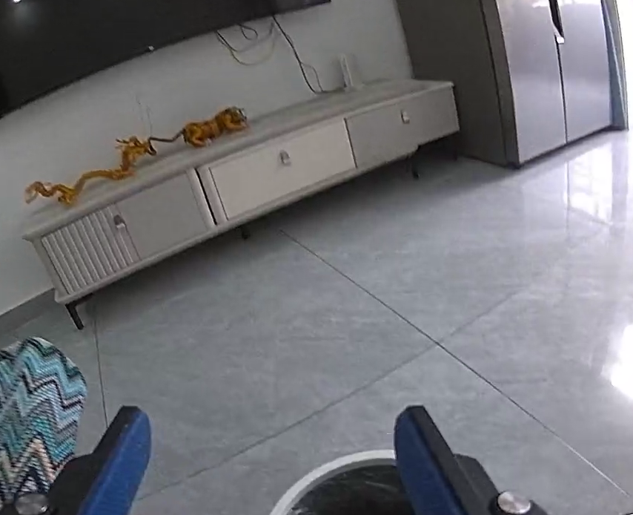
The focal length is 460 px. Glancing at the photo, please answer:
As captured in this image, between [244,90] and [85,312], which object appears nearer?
[85,312]

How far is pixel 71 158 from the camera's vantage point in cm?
151.2

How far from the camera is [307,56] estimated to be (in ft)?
6.036

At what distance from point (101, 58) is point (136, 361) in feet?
3.557

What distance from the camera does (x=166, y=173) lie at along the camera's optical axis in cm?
146.2

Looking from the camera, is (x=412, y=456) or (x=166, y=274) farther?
(x=166, y=274)

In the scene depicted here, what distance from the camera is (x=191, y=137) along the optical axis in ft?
5.228

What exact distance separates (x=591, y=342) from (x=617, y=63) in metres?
1.840

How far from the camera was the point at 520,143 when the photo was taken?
5.674 feet

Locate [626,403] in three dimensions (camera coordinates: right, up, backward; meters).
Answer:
(0.631, -0.272, -0.724)

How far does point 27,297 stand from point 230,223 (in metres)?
0.911

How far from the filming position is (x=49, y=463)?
1.075 ft

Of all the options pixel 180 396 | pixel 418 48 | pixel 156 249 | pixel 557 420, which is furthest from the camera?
pixel 418 48

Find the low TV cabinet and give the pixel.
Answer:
(280, 179)

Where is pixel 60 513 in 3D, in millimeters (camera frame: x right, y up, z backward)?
(-52, -52, -72)

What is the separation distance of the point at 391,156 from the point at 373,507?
154.6 centimetres

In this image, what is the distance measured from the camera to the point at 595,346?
2.892 ft

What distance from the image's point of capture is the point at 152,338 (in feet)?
4.312
